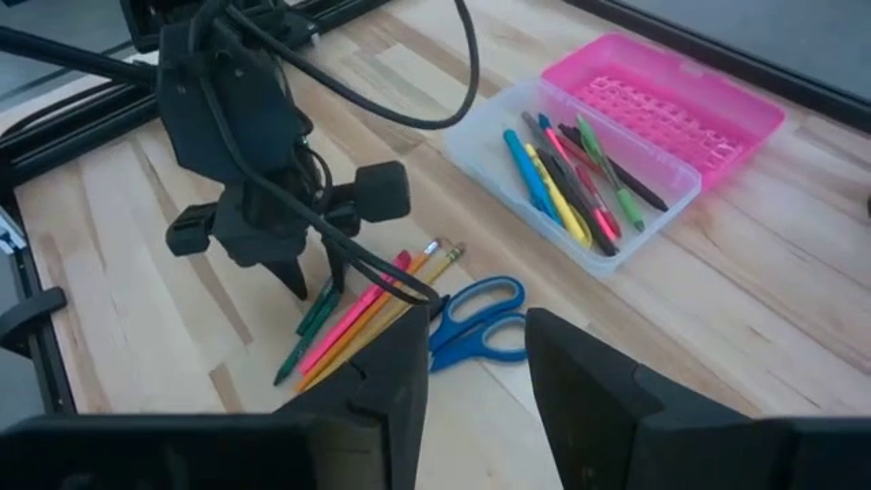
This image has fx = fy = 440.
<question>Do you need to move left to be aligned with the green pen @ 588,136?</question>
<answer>no</answer>
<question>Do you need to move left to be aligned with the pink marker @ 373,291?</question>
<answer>yes</answer>
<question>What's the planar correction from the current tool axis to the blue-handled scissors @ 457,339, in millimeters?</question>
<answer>right 6 millimeters; down 135 millimeters</answer>
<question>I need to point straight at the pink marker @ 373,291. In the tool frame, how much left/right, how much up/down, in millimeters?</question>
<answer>left 65 millimeters; down 114 millimeters</answer>
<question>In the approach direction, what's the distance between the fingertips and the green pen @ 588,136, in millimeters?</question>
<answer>349 millimeters</answer>
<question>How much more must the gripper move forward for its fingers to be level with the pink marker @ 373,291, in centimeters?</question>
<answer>24.7 centimeters</answer>
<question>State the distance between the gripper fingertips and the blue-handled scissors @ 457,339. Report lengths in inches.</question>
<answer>9.7 inches</answer>
